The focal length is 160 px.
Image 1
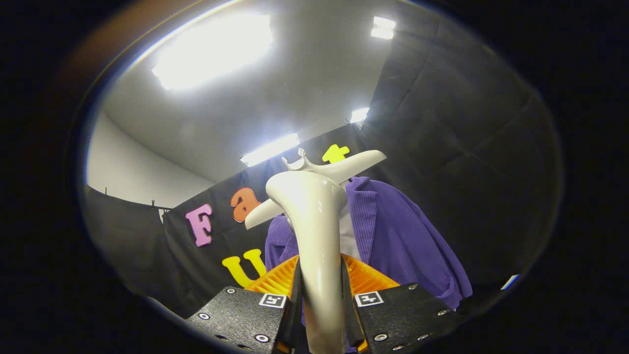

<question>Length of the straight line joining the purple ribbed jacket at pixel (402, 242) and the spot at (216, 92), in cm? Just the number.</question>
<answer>210.1</answer>
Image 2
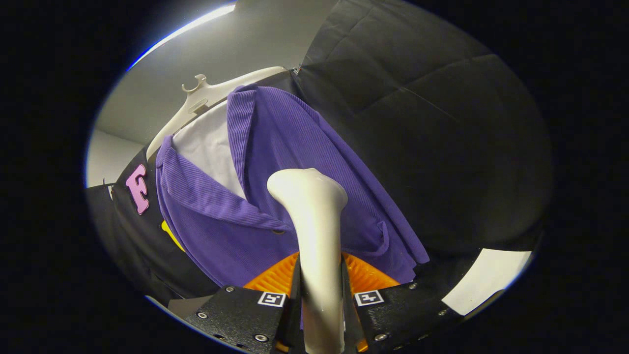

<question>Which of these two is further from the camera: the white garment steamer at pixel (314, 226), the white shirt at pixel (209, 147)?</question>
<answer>white shirt</answer>
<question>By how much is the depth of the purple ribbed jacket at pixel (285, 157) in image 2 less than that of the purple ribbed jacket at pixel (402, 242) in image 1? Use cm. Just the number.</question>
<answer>3.4</answer>
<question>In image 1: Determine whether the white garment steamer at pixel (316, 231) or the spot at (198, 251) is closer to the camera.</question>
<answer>white garment steamer at pixel (316, 231)</answer>
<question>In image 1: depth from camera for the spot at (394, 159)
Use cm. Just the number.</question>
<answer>104.9</answer>
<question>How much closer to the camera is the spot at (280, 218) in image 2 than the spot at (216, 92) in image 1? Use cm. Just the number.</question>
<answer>102.5</answer>
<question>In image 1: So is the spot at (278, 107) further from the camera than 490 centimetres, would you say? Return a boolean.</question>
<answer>false</answer>
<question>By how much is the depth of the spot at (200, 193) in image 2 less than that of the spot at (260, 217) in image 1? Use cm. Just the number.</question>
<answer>15.9</answer>
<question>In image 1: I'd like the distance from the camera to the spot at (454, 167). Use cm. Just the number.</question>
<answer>53.9</answer>
